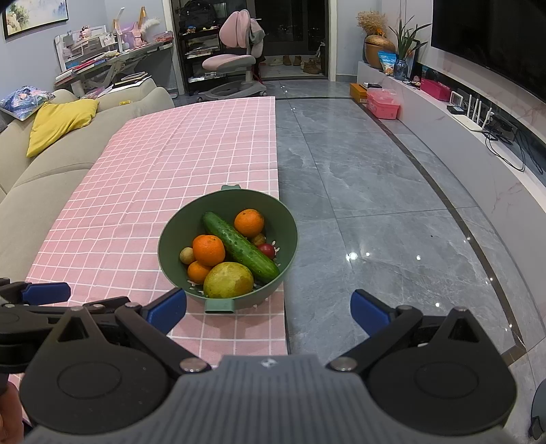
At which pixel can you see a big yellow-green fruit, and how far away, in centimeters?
[229,280], 33.8 centimeters

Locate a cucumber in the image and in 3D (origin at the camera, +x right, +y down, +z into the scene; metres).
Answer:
(241, 247), at (-0.044, 0.026, 0.390)

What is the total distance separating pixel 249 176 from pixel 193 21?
8.755ft

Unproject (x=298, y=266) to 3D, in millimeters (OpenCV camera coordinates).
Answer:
(108, 134, 950)

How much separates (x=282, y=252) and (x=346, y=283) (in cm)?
54.9

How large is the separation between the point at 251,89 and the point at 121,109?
4.543ft

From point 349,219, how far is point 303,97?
1.718m

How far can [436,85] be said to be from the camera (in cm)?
143.5

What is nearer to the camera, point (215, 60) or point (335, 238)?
point (335, 238)

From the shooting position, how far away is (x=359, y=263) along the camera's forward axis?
93.5cm

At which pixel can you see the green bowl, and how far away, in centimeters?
(290, 219), 38.1 centimeters

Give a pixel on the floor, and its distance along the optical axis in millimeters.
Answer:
(375, 205), 1150 millimeters

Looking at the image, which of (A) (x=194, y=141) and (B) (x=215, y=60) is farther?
(B) (x=215, y=60)

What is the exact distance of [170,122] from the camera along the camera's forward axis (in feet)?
3.030

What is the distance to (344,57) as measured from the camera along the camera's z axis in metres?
2.513

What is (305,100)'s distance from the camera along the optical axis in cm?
219.4

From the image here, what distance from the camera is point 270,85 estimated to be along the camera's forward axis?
8.651 ft

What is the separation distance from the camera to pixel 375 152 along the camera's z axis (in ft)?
4.855

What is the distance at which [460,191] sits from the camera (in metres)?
1.198

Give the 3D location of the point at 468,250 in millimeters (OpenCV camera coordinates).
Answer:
(909, 94, 915)

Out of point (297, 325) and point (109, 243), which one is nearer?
point (109, 243)
